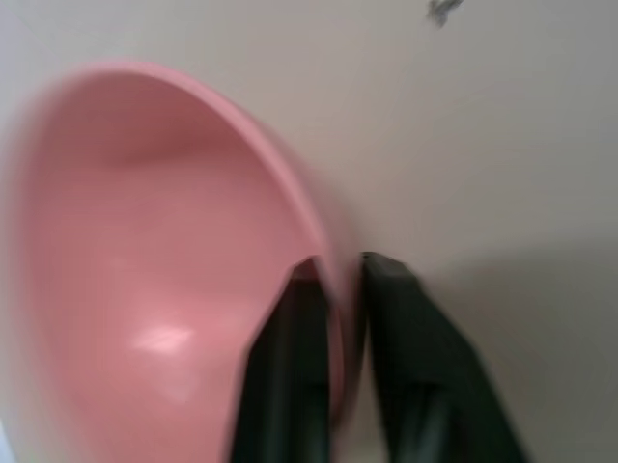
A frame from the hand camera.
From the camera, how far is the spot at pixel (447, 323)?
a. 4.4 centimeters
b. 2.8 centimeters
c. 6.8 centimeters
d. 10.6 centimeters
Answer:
c
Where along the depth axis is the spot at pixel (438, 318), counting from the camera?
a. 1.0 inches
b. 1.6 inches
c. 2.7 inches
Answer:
c
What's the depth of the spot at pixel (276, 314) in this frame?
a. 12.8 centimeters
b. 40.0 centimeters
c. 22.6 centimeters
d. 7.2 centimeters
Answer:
d
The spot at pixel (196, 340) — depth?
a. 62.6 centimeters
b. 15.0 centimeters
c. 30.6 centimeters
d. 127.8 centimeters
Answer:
b
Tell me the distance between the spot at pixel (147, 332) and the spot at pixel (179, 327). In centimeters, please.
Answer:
1.4 centimeters
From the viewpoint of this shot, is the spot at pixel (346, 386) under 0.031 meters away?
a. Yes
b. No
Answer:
b
